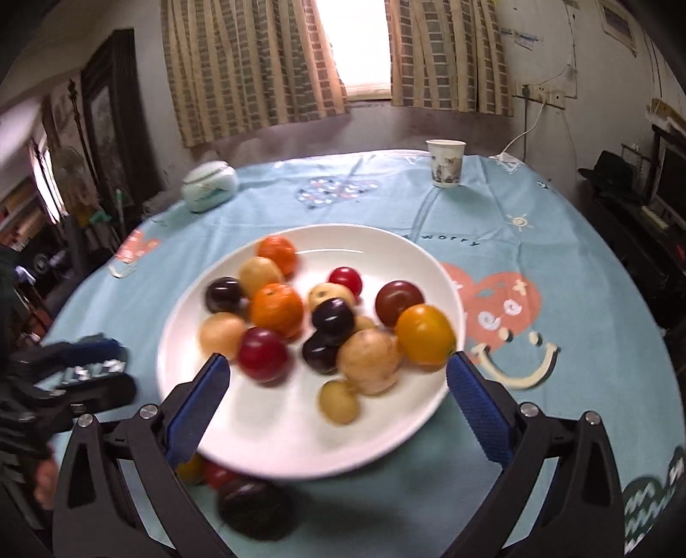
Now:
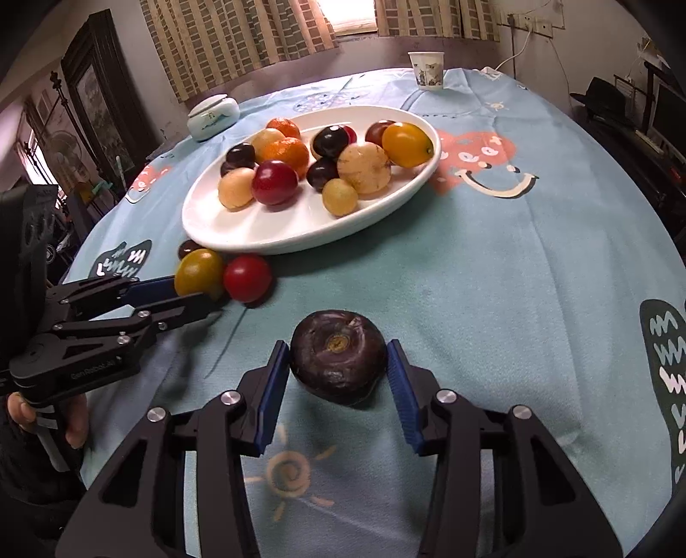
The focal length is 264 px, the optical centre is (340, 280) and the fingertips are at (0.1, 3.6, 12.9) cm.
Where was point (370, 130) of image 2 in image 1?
[382, 293]
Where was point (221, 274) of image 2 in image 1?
[199, 466]
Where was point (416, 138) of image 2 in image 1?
[438, 334]
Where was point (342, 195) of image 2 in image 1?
[343, 409]
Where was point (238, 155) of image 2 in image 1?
[223, 295]
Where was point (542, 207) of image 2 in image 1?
[559, 404]
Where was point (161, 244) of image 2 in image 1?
[138, 364]
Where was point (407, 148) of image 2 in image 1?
[426, 347]
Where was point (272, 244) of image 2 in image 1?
[255, 470]
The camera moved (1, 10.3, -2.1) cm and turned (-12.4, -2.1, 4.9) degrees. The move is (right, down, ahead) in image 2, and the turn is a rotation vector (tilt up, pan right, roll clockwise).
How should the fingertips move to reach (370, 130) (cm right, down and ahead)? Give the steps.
In image 1: (382, 293)
Lens distortion: too large to triangulate
Estimated depth ≈ 20.9 cm
Right of the camera ≈ 2.8 cm
Down from the camera ≈ -13.5 cm
Offset = (right, down, depth) - fingertips = (2.8, -13.5, 20.9) - (0.1, 3.6, 12.9) = (2.7, -17.1, 8.0) cm
Between the fingers? no
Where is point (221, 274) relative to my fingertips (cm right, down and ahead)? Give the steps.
In image 1: (199, 466)
Lens distortion: too large to triangulate
Estimated depth ≈ 16.9 cm
Right of the camera ≈ -8.1 cm
Down from the camera ≈ -0.4 cm
Offset = (right, down, depth) - fingertips = (-8.1, -0.4, 16.9) - (0.1, 3.6, 12.9) = (-8.2, -4.0, 4.0) cm
Between the fingers? no
